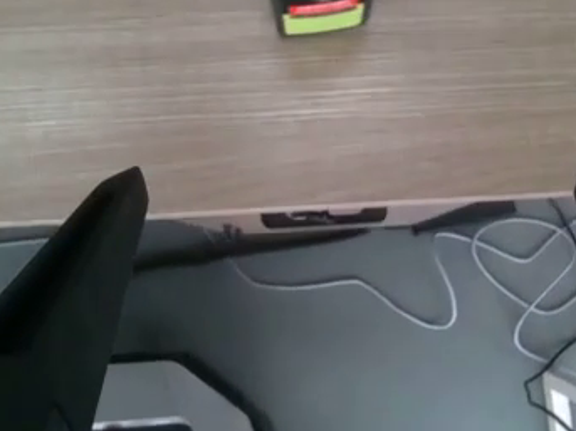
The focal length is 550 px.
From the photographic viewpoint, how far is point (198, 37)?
38.3cm

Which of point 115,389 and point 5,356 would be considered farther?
point 115,389

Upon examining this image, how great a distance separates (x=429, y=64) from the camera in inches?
14.68

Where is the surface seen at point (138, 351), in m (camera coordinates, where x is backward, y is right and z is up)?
(-1.093, -0.291, -0.266)

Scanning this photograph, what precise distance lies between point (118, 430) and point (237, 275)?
357 millimetres

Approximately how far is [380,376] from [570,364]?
1.256 feet

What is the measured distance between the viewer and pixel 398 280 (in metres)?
1.09

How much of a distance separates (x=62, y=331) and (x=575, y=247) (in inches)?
46.25

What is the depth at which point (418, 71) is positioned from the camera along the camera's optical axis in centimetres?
37.3

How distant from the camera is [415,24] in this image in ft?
1.24

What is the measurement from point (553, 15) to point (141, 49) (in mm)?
287

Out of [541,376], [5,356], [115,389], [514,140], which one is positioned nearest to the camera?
[5,356]

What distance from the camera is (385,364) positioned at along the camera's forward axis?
1.07 metres

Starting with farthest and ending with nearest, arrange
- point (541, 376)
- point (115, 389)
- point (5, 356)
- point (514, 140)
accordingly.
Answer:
point (541, 376) > point (115, 389) > point (514, 140) > point (5, 356)

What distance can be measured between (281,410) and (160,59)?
0.85 metres

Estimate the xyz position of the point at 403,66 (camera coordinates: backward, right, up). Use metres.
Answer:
(-0.374, 0.080, 0.103)

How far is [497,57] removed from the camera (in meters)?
0.37

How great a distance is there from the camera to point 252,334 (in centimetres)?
109.0

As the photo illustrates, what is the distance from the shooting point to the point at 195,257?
110.9 cm

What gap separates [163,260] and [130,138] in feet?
2.49

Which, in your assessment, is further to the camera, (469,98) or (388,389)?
(388,389)

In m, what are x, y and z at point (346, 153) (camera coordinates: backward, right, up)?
(-0.369, 0.040, 0.042)

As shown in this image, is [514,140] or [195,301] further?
[195,301]
